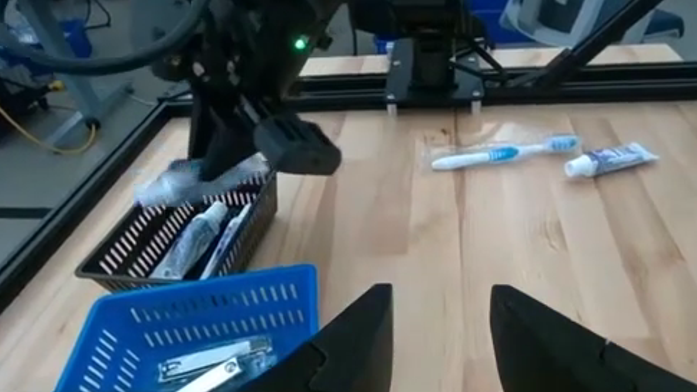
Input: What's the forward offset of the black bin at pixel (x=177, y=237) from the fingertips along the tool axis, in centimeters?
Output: roughly 31.0 centimeters
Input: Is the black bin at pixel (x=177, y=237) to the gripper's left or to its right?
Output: left
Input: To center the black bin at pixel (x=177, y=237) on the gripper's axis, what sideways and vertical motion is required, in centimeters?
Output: left by 22.3 centimeters; down by 10.2 centimeters
